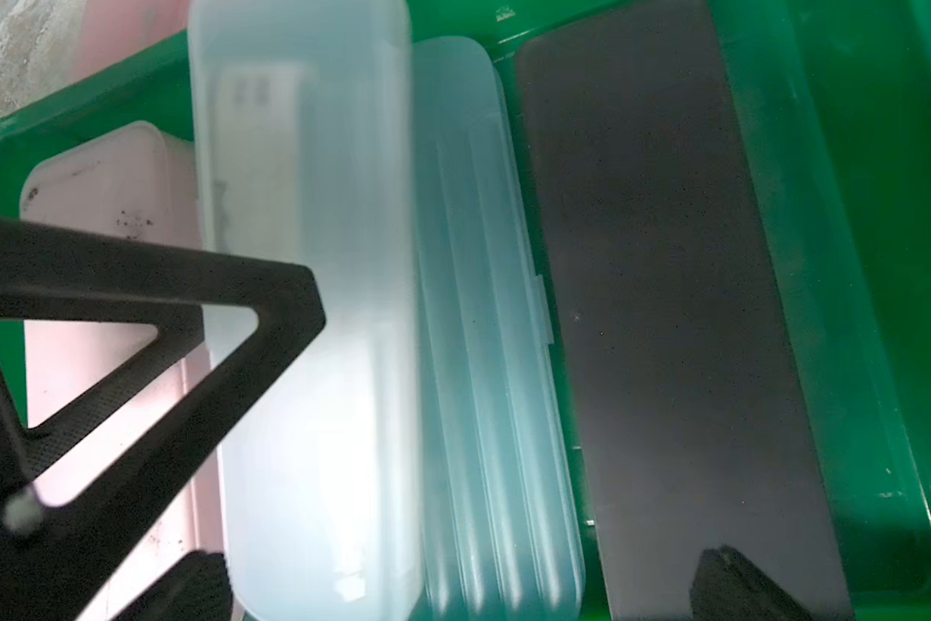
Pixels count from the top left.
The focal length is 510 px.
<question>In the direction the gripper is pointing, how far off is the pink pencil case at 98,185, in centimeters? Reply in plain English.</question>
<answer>Projected onto the approach axis, the distance from the fingertips to the pink pencil case at 98,185 comes to 14.4cm.</answer>
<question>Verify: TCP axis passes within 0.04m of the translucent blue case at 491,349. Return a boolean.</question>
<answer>True</answer>
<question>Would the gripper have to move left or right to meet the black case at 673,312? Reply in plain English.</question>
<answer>To reach the black case at 673,312, the hand has to go right.</answer>
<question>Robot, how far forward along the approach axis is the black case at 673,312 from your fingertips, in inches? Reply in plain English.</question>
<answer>Along the gripper's pointing direction, the black case at 673,312 lies ahead of the fingertips by 3.1in.</answer>
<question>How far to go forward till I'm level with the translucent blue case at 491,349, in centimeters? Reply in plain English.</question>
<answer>Projected onto the approach axis, the distance from the fingertips to the translucent blue case at 491,349 comes to 9.6cm.</answer>
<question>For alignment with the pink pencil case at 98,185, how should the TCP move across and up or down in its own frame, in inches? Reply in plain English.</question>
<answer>To center the pink pencil case at 98,185 on the tool axis, the gripper moves 5.7in left and 1.2in up.</answer>
